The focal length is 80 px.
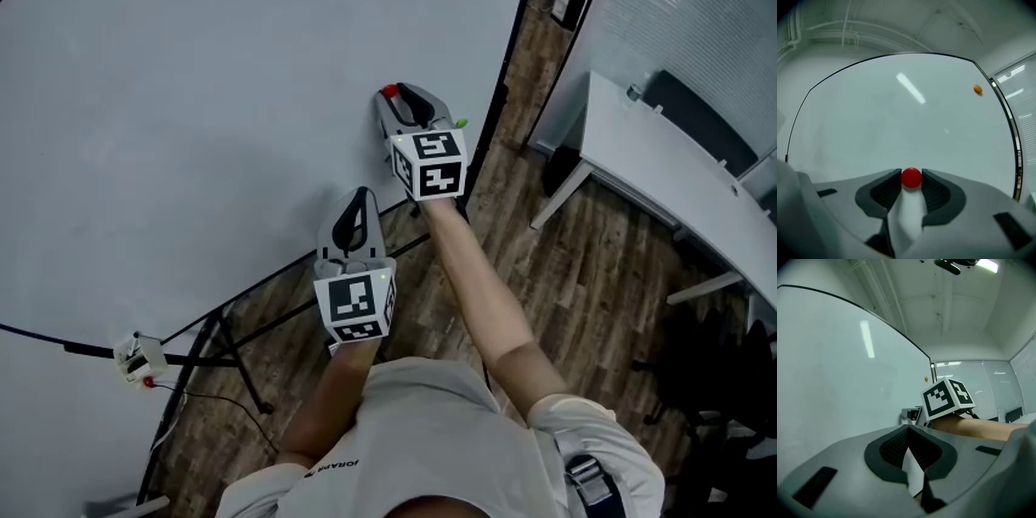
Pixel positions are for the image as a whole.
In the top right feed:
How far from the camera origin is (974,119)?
0.429 feet

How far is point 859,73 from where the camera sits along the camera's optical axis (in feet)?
0.759

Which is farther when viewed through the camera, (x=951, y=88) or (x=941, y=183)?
(x=951, y=88)

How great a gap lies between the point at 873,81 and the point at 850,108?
4.02 inches

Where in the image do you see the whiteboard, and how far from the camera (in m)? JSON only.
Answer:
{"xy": [902, 126], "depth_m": 0.142}

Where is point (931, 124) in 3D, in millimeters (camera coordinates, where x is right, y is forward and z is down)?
(47, 137, -9)

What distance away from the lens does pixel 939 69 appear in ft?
0.635

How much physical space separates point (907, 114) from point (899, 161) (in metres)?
0.090

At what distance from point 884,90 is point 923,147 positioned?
0.164 m

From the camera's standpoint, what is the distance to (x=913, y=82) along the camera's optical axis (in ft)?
0.586

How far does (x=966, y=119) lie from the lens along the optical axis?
0.133 m

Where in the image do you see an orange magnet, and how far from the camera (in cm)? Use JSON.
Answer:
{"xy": [978, 89], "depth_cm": 15.2}

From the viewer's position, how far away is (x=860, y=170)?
0.398ft

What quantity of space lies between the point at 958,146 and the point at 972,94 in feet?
0.507

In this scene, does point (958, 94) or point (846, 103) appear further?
point (846, 103)

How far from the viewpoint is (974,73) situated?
0.184m

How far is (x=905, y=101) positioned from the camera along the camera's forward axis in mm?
160

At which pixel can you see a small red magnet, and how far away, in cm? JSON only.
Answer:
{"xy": [912, 177], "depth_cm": 9.9}

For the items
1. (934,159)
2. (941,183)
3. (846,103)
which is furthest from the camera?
(846,103)

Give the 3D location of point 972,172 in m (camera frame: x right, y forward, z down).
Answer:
(0.120, 0.098, 0.079)
